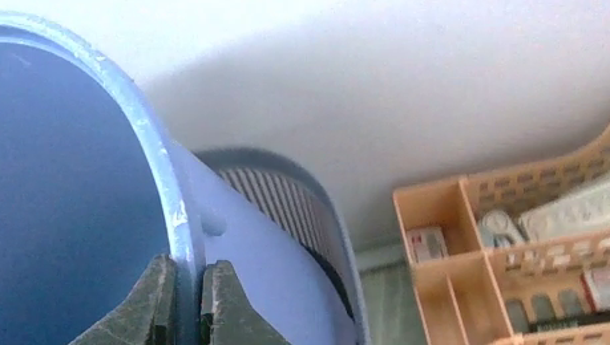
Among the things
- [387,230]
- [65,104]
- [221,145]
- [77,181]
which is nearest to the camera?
[65,104]

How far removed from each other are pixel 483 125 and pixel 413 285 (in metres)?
0.159

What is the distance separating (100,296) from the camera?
0.267 metres

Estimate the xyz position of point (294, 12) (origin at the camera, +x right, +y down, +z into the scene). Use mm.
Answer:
(-9, -107, 396)

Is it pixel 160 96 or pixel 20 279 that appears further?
pixel 160 96

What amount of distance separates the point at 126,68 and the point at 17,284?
7.80 inches

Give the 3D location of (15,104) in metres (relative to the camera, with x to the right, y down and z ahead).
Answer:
(-0.112, -0.027, 0.210)

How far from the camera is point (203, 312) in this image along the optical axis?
100mm

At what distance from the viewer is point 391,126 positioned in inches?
20.10

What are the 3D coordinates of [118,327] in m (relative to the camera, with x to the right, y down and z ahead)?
(-0.031, 0.026, 0.091)

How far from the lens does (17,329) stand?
0.250 meters

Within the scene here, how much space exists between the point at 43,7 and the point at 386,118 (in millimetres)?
283

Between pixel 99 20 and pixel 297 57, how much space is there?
0.143m

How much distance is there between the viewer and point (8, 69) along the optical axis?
198mm

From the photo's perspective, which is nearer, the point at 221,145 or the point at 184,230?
the point at 184,230

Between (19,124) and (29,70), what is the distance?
3.0 cm

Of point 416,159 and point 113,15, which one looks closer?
point 113,15

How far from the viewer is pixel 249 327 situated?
0.308ft

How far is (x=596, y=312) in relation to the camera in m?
0.550

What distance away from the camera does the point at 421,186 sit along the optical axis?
57.4 cm

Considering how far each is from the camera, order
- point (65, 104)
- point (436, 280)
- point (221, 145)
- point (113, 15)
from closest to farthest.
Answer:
point (65, 104) → point (113, 15) → point (221, 145) → point (436, 280)

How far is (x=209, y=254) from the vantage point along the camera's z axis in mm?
151

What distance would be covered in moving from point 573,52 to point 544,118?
0.240 feet
